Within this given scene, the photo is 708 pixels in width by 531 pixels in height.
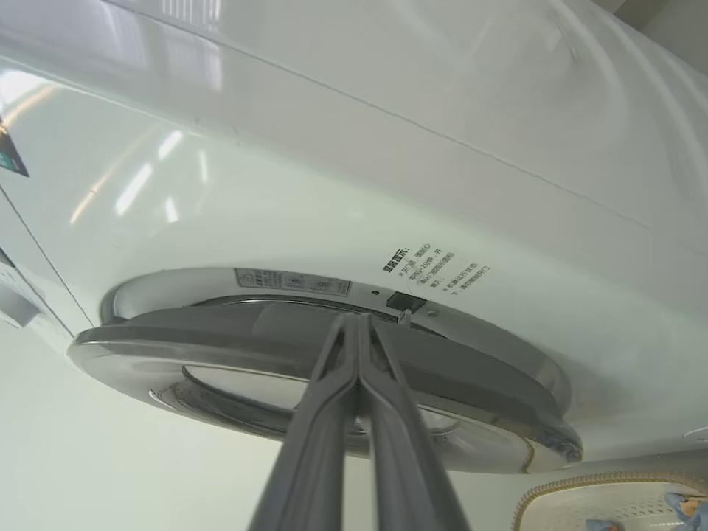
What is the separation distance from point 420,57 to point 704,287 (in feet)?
0.610

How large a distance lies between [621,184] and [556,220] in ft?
0.217

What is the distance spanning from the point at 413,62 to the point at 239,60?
0.285 ft

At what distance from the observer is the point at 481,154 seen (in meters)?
0.166

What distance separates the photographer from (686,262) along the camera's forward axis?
0.615ft

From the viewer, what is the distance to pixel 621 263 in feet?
0.553

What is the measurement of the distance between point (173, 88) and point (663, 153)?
278 mm

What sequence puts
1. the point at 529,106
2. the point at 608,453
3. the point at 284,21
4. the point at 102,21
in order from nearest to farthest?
the point at 102,21
the point at 284,21
the point at 529,106
the point at 608,453

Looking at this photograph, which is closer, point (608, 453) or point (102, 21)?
point (102, 21)

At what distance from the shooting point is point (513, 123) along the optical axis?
18.6 centimetres

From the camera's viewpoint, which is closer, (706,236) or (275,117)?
(275,117)

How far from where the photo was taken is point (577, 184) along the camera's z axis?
0.595 feet

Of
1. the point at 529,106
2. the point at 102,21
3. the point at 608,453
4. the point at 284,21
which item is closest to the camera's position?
the point at 102,21

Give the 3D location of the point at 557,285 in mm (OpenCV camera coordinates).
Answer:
(89, 9, 164)

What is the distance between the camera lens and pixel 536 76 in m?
0.217

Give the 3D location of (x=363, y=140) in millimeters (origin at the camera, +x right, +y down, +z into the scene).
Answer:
(3, -50, 146)

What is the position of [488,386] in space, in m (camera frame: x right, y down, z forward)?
(0.063, 0.058, 0.176)

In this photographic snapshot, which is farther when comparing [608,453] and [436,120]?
[608,453]

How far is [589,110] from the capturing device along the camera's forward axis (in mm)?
220

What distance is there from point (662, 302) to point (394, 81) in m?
0.160

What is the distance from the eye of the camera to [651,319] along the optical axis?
176 millimetres

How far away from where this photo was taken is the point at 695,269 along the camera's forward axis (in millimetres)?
188

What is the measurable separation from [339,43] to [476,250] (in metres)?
0.114
